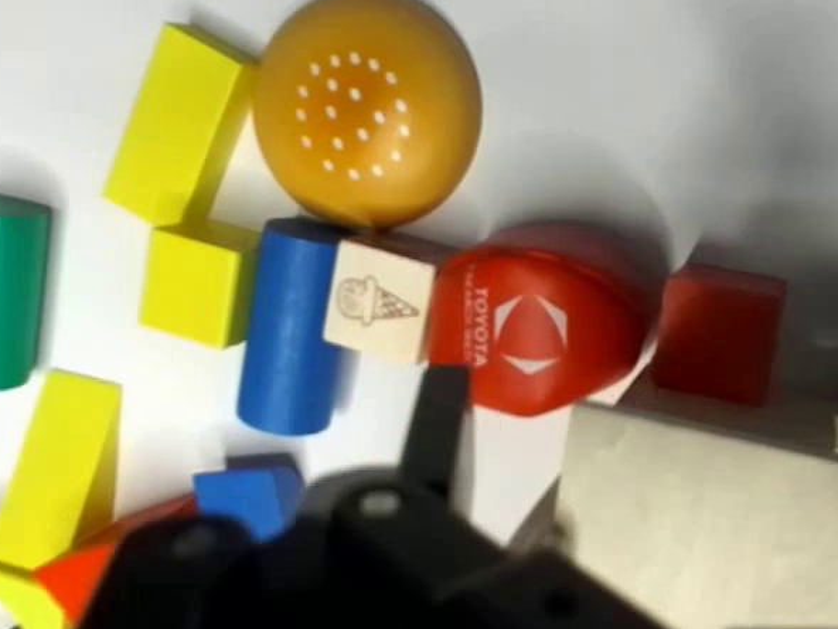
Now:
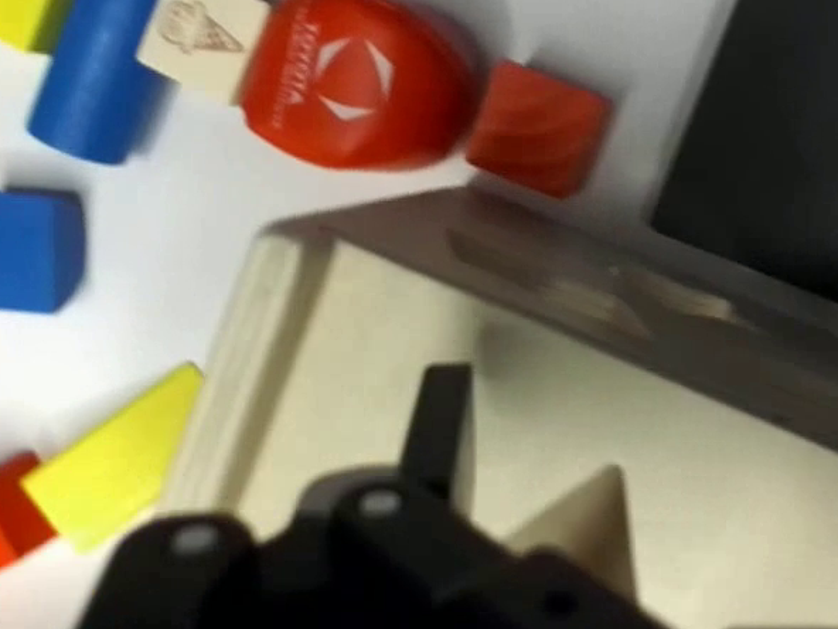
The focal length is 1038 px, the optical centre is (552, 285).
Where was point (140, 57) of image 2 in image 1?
[326, 336]
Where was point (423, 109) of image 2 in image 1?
[603, 346]
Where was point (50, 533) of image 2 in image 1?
out of view
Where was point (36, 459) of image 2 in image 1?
out of view
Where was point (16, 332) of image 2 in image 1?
hidden
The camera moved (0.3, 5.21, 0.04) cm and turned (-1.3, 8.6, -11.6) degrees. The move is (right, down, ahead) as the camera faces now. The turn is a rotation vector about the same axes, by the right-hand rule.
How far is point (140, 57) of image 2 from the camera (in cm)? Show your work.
Same point in image 1: (326, 336)
Lens distortion: small
Corrected for the turn = (326, 336) rotated by (1.3, -8.6, 11.6) degrees = (154, 250)
Disparity in y = 250 − 57 = 193 px
Pixels from centre = 250 − 285 = -35 px
Depth = (focal length × move down − pixels from centre × move ahead) ÷ disparity = (1038 × 5.21 − (-35) × 0.04) ÷ 193 = (5407.98 − (-1.4)) ÷ 193 = 5409.38 ÷ 193 = 28.0 cm
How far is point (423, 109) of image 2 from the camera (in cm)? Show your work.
Same point in image 1: (603, 346)
Lens distortion: small
Corrected for the turn = (603, 346) rotated by (1.3, -8.6, 11.6) degrees = (437, 316)
Disparity in y = 316 − 109 = 207 px
Pixels from centre = 316 − 285 = 31 px
Depth = (focal length × move down − pixels from centre × move ahead) ÷ disparity = (1038 × 5.21 − 31 × 0.04) ÷ 207 = (5407.98 − 1.24) ÷ 207 = 5406.74 ÷ 207 = 26.1 cm
